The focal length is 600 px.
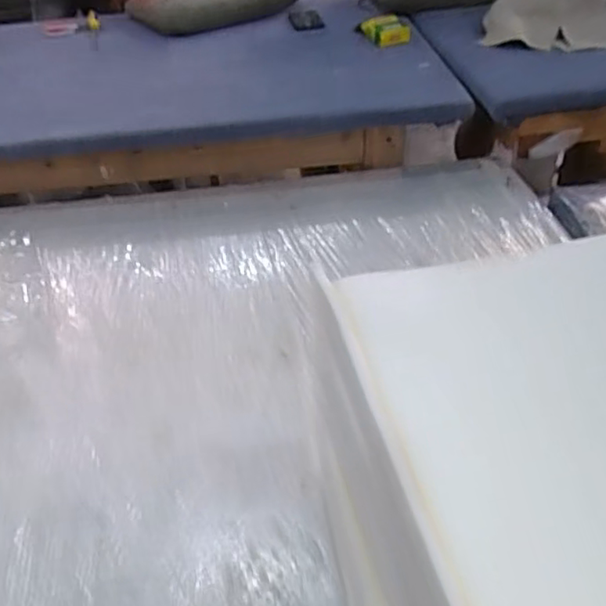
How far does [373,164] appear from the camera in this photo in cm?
136.8

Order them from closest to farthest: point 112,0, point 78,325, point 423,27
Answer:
1. point 78,325
2. point 423,27
3. point 112,0

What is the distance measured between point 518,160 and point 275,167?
517mm

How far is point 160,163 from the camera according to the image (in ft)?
4.304

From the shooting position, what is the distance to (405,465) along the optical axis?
0.366 meters

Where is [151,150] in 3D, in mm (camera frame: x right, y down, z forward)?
(-324, -321, 1286)

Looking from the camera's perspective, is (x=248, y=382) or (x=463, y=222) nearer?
(x=248, y=382)

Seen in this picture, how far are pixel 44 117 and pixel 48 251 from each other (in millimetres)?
342

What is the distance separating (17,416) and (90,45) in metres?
1.352

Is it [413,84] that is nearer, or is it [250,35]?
[413,84]

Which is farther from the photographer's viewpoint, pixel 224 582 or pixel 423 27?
pixel 423 27

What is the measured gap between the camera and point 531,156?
4.353 ft

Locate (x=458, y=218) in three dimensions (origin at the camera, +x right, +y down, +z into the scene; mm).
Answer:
(288, -155, 1170)

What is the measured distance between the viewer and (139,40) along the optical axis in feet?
5.706

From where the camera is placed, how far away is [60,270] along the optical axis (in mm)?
1075

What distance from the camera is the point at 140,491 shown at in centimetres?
70.2

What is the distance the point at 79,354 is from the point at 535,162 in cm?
101.1

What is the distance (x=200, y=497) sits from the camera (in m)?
0.692

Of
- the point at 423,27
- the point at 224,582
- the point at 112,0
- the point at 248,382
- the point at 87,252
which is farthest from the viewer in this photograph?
the point at 112,0

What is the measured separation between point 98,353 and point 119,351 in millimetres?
33

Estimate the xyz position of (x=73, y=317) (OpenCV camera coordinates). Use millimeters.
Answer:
(-380, 24, 963)

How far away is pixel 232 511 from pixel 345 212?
67.4 centimetres

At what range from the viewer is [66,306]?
0.980m
